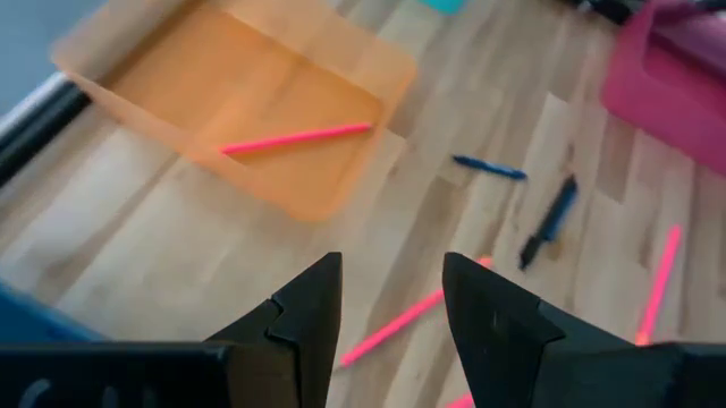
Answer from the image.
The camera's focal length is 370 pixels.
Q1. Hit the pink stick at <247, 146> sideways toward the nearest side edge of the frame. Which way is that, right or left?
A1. left

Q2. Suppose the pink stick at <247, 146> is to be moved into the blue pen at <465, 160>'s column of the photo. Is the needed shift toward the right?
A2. yes

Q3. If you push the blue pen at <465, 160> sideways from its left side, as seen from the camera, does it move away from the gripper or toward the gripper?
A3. away from the gripper

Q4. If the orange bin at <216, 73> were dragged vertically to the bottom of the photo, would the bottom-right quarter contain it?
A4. no

